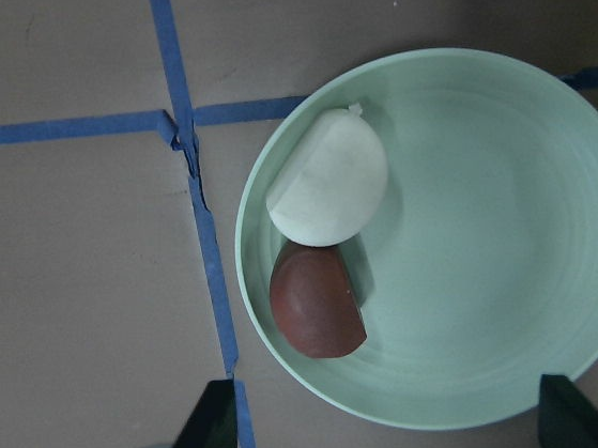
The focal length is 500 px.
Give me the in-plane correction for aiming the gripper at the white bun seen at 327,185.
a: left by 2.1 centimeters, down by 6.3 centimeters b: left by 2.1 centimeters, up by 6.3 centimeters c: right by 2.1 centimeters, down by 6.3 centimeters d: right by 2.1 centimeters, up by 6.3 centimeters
b: left by 2.1 centimeters, up by 6.3 centimeters
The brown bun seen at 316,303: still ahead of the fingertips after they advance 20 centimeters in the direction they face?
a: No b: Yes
a: No
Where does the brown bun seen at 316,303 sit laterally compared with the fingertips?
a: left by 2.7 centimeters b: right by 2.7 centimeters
a: left by 2.7 centimeters
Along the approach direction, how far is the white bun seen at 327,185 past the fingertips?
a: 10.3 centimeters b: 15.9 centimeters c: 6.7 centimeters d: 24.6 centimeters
c: 6.7 centimeters
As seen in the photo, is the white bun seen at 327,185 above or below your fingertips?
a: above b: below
a: above
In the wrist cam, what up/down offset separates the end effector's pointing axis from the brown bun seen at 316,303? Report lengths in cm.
Up by 0.6 centimeters.
